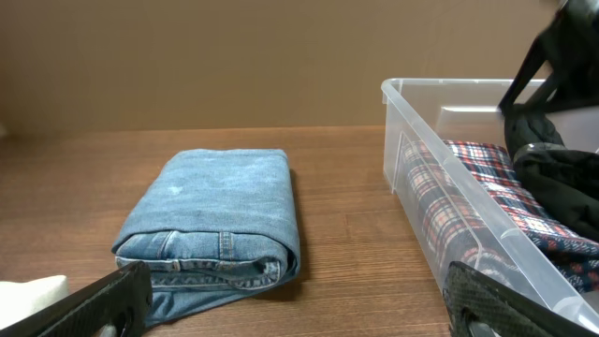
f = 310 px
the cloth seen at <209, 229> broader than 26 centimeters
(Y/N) N.
